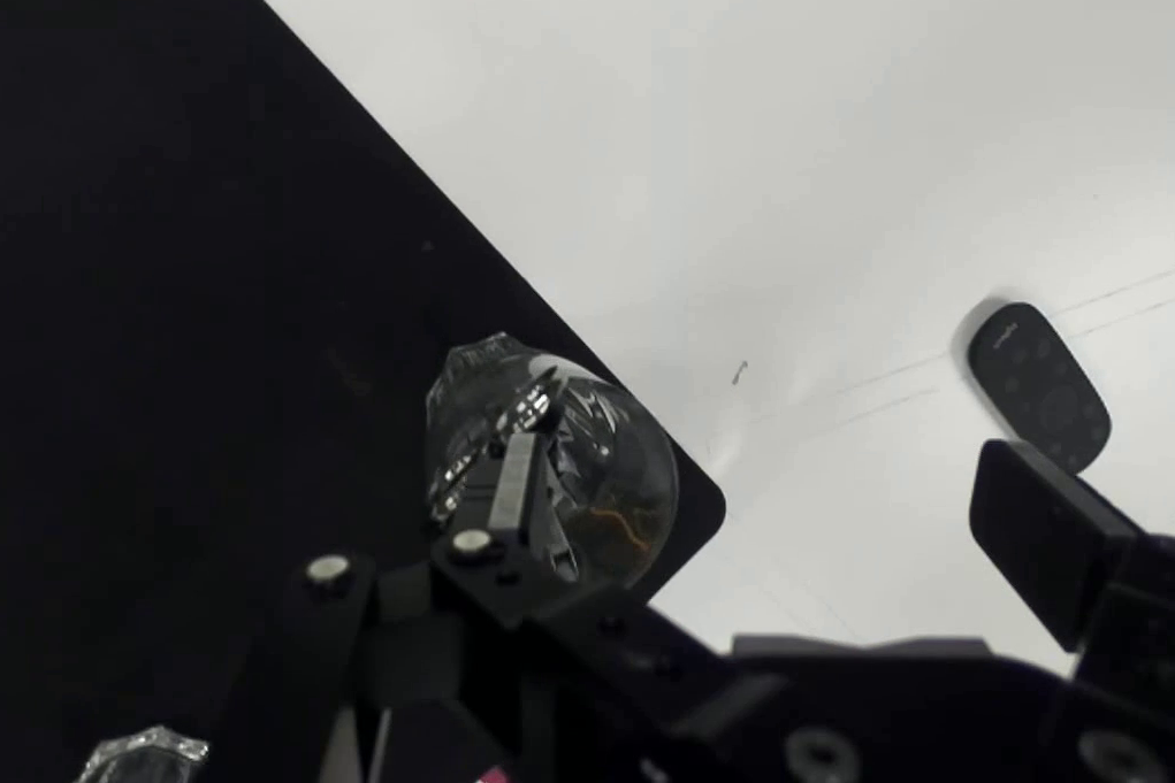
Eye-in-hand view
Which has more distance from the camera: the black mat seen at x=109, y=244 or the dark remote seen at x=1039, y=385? the dark remote
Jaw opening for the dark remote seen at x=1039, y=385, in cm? 5.8 centimetres
